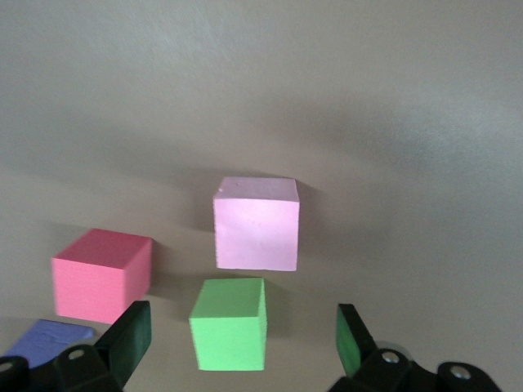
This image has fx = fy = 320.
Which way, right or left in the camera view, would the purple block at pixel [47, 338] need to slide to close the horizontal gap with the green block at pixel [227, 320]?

right

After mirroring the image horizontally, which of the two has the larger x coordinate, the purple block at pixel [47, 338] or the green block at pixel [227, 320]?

the purple block

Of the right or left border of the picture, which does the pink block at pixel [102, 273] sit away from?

right

